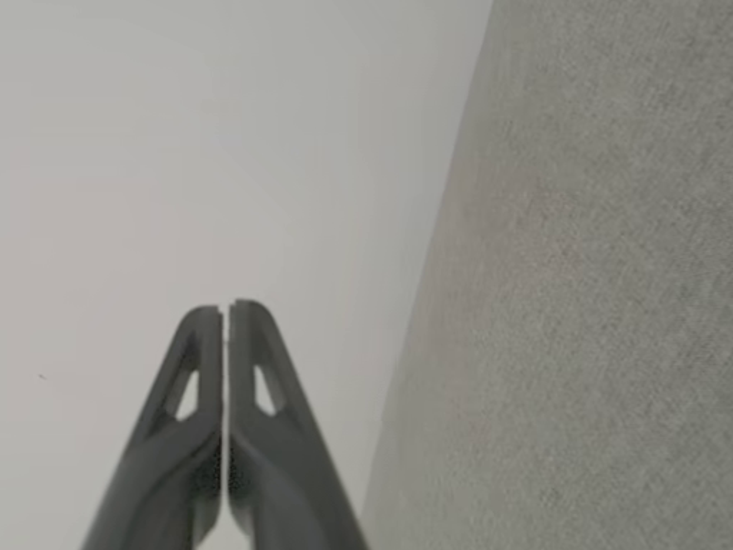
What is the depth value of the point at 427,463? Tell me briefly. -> Maybe 445 millimeters.
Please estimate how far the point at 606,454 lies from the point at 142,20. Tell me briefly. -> Best guess: 445 millimeters.
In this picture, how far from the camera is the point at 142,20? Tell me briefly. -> It's about 523 millimeters away.
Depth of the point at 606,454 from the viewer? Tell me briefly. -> Looks like 257 millimeters.
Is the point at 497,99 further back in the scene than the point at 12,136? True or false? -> false
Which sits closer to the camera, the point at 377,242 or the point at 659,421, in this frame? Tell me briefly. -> The point at 659,421.
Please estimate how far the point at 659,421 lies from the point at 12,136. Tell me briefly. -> Somewhere around 491 millimeters.
